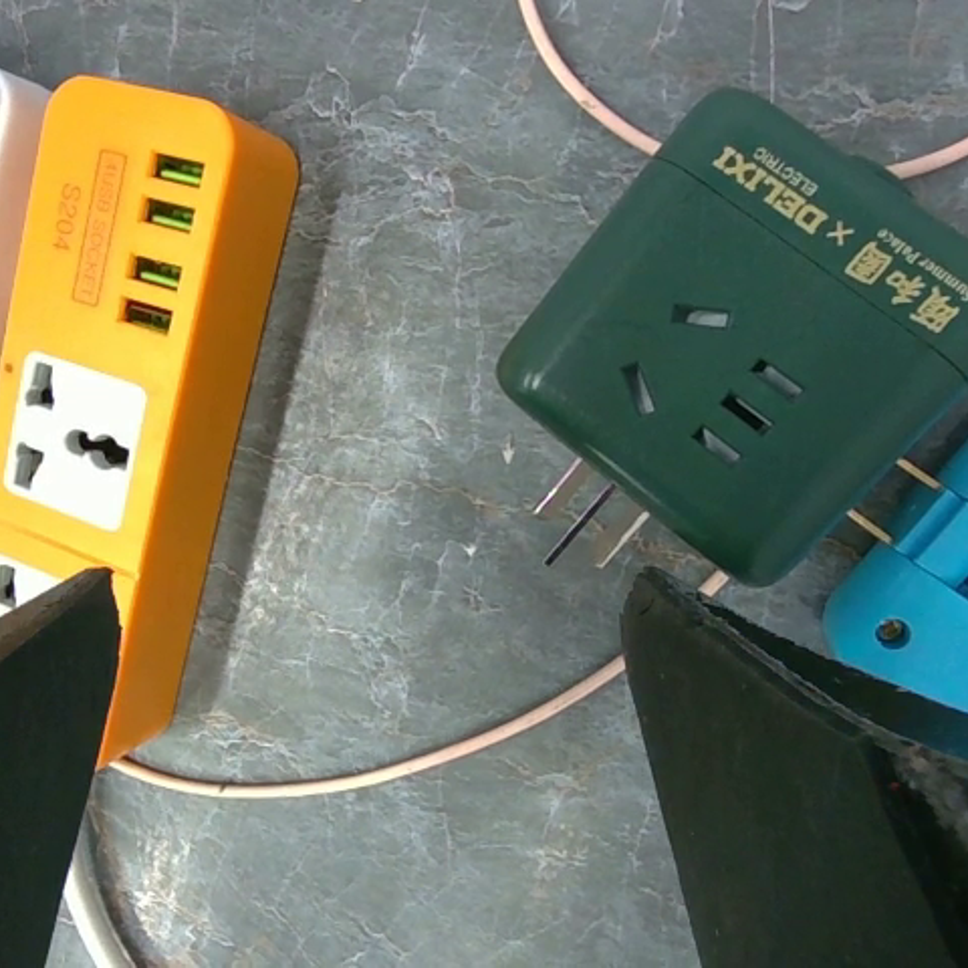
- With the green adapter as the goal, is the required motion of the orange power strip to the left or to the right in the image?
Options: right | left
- right
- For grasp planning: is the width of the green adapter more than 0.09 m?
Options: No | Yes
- No
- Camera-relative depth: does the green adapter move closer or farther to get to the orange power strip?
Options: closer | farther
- farther
